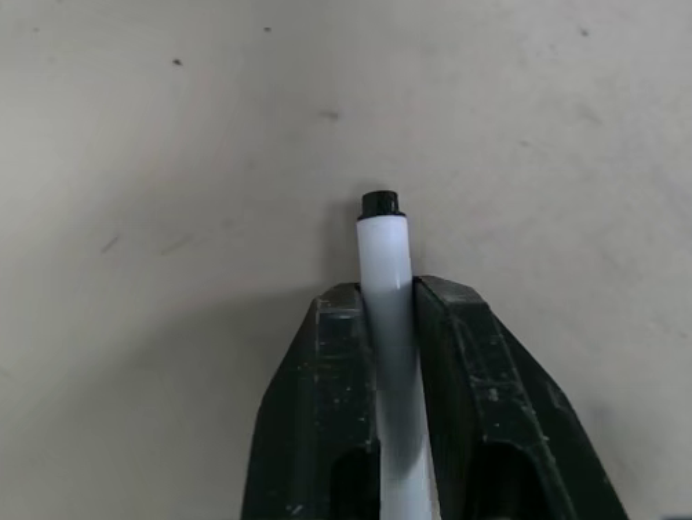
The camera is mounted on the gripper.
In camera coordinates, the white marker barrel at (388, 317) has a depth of 3.8 in.
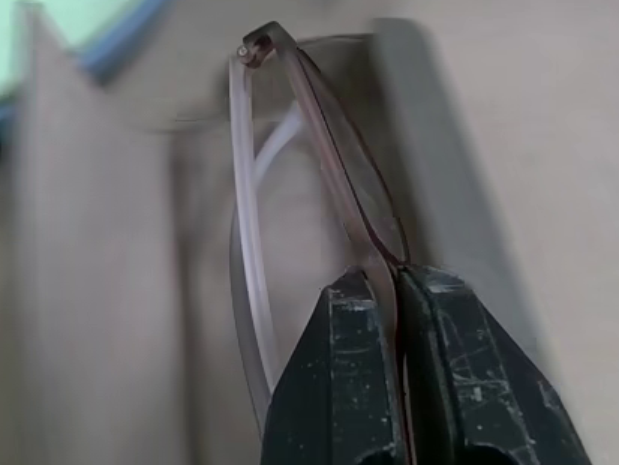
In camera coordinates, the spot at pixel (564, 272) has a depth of 5.9 in.
